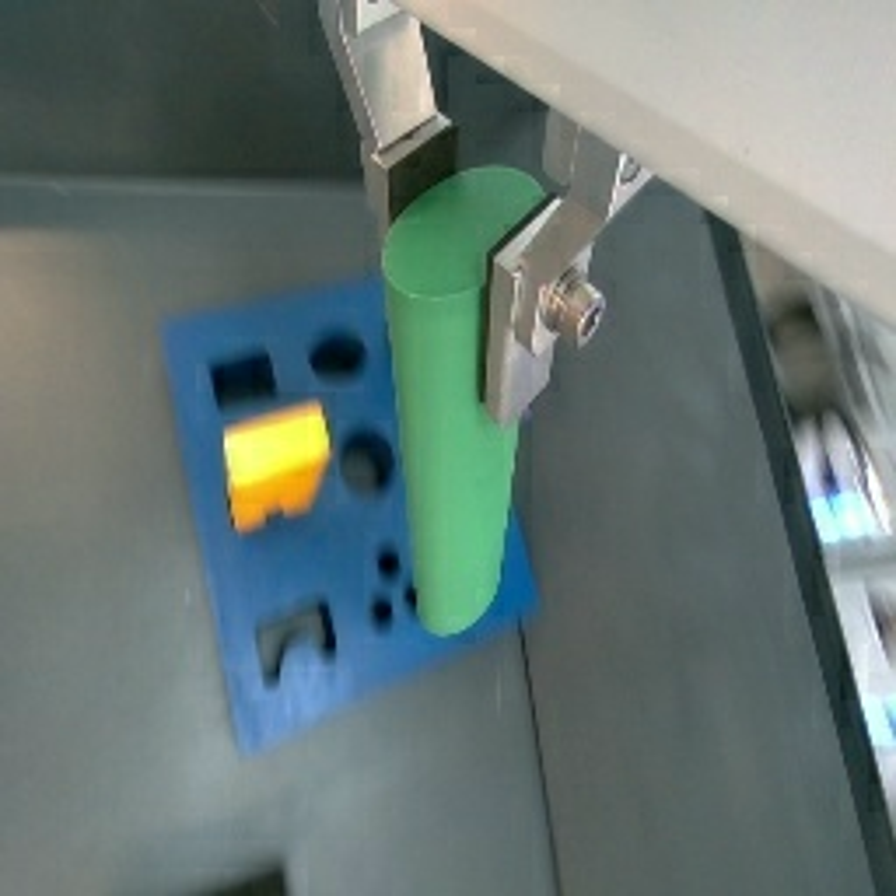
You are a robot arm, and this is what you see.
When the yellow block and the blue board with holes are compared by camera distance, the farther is the blue board with holes.
